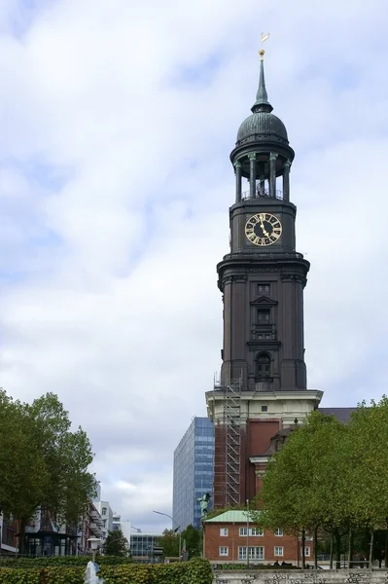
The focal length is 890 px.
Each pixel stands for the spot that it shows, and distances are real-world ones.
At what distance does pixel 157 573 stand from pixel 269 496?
37.2 m

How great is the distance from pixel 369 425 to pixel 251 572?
53.5 feet

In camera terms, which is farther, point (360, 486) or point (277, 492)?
point (277, 492)

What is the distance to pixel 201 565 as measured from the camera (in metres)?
41.9

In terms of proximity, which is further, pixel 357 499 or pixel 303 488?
pixel 303 488

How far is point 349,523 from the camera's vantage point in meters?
70.5

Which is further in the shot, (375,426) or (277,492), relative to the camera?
(277,492)

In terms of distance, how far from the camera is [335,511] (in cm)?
6794

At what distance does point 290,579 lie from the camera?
48312 millimetres

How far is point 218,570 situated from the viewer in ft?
174

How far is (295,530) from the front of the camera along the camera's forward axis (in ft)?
262

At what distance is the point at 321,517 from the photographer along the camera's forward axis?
70812mm

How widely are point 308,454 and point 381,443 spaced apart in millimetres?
18203

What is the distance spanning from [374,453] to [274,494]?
68.7ft

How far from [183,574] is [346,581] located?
10.0 m

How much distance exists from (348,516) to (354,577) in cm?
2071

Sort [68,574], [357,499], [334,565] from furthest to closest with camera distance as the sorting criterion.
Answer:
[334,565] → [357,499] → [68,574]

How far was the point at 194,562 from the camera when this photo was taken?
139ft

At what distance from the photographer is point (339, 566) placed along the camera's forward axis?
7181 centimetres

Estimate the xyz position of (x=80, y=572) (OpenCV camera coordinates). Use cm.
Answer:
(-539, 1329, 4225)

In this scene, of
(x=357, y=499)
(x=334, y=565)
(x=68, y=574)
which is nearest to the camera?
(x=68, y=574)

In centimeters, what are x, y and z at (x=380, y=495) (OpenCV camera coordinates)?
(1186, 1294, 5666)

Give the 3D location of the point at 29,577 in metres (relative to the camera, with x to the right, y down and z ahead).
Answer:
(-7.78, 13.51, 42.22)
